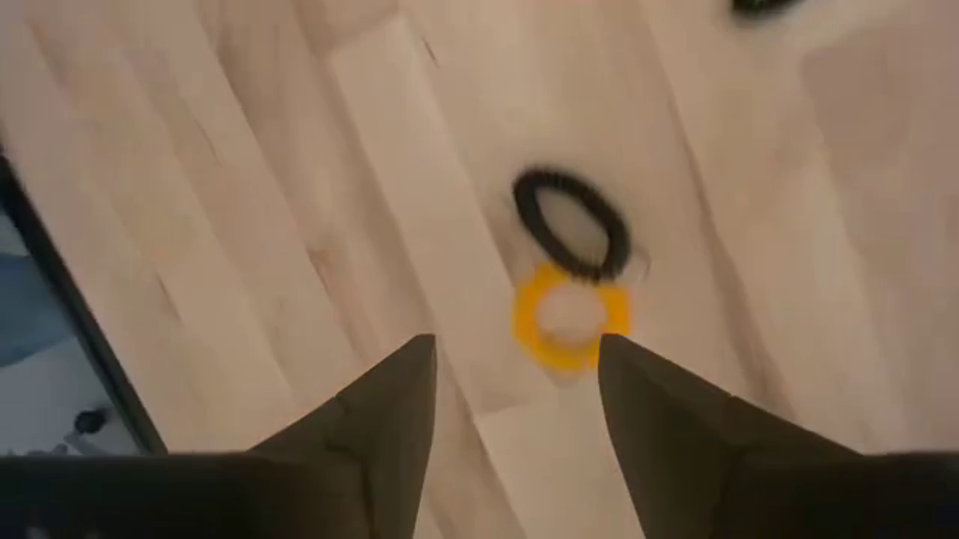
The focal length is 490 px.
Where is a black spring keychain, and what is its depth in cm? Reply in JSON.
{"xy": [541, 178], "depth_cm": 21.2}
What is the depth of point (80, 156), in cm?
25.8
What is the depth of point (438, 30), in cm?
21.0
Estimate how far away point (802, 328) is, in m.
0.209
